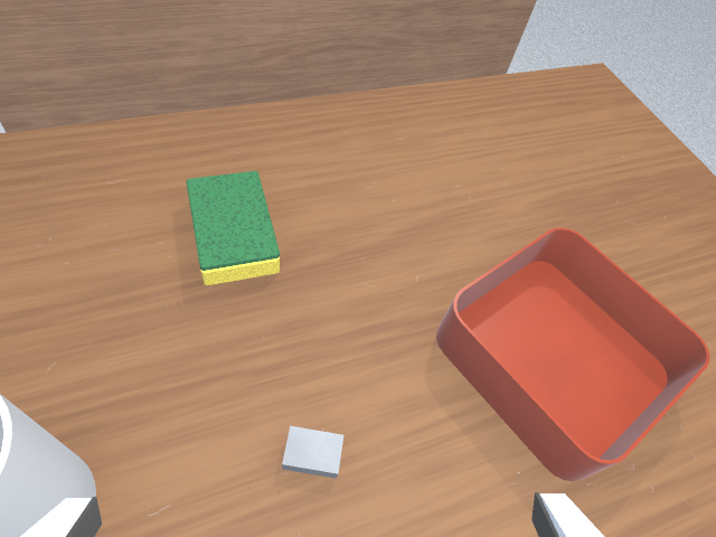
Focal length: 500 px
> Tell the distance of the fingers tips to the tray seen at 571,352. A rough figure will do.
316 millimetres
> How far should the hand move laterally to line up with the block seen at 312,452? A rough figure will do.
left 18 millimetres
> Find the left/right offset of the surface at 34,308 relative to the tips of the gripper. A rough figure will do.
left 214 millimetres
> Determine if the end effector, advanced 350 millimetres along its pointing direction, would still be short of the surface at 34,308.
no
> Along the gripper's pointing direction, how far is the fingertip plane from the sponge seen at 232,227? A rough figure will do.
276 millimetres
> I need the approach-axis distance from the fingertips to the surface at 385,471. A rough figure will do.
171 millimetres
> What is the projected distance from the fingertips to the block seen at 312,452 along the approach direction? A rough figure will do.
165 millimetres
